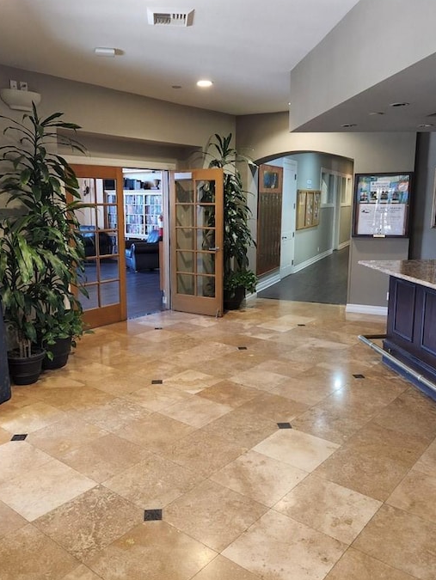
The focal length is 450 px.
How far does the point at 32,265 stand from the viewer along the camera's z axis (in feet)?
11.9

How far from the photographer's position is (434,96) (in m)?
3.36

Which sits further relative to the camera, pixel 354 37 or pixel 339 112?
pixel 339 112

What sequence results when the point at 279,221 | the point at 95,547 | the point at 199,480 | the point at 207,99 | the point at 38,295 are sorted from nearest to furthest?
the point at 95,547 < the point at 199,480 < the point at 38,295 < the point at 207,99 < the point at 279,221

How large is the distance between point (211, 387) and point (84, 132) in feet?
10.8

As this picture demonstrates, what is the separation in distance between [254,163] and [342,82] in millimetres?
3632

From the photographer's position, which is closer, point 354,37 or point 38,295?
point 354,37

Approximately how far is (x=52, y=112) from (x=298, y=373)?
12.3 feet

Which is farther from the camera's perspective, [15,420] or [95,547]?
[15,420]

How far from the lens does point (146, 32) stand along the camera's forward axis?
11.3ft

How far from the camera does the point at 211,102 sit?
606cm

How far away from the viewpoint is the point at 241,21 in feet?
10.7

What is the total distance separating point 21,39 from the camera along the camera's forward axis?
354 cm

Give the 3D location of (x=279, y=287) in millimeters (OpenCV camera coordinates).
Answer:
(1191, -55, 8794)

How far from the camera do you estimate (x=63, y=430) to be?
3.27 m

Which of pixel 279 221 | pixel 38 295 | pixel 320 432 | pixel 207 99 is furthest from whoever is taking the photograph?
pixel 279 221

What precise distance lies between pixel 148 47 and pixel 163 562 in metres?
3.72

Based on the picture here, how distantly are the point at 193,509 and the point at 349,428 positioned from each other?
1.41 meters

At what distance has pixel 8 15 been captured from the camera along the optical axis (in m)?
3.09

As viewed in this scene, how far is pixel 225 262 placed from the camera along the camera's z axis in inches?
263

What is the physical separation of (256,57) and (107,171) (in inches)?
96.8

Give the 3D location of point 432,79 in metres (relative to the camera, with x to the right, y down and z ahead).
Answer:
(1.37, -1.34, 2.88)

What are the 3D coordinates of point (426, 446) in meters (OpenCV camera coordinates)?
(1.41, 1.05, 3.13)
